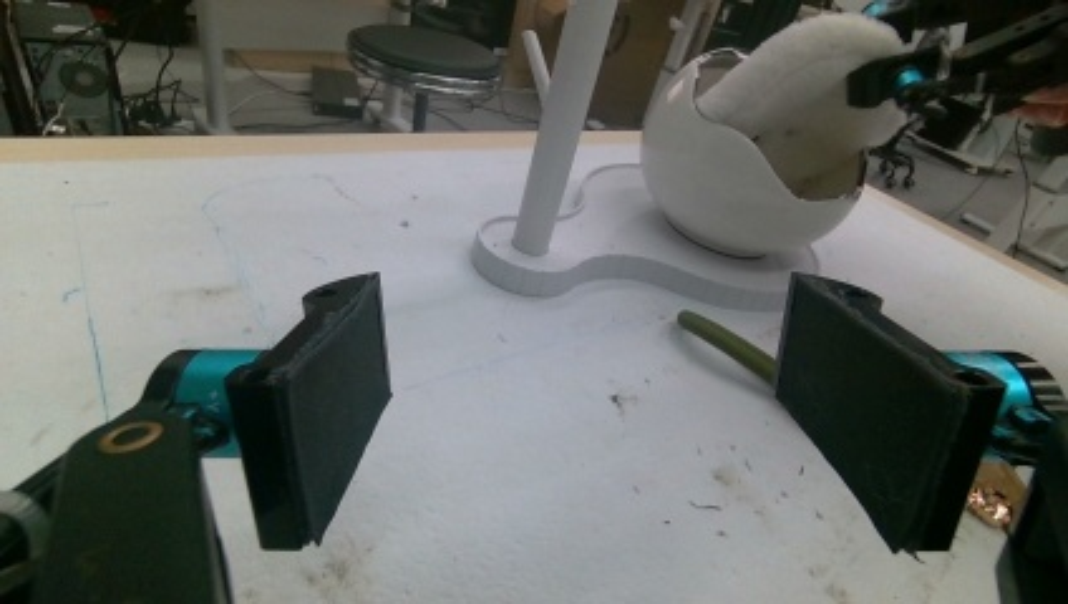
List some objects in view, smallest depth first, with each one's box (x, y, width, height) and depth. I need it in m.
green stem: [678, 310, 98, 75], 0.260 m
white stand: [471, 0, 348, 310], 0.332 m
black round stool: [348, 25, 153, 106], 1.015 m
black computer tower: [13, 0, 113, 136], 1.193 m

